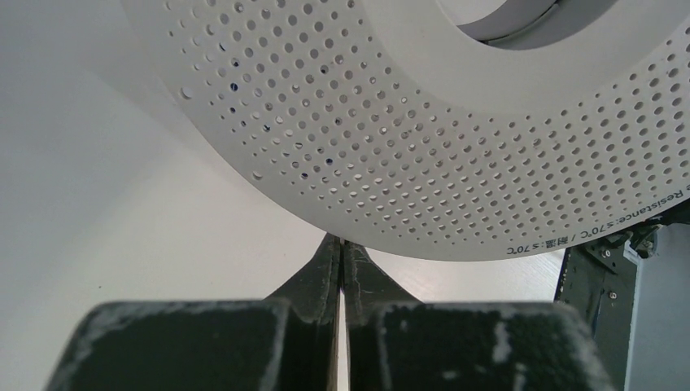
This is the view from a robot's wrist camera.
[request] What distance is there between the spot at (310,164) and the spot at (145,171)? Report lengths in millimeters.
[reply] 252
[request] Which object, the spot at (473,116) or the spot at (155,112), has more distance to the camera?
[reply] spot at (155,112)
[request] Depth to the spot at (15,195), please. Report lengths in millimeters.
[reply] 257
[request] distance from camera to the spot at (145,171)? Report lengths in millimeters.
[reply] 294
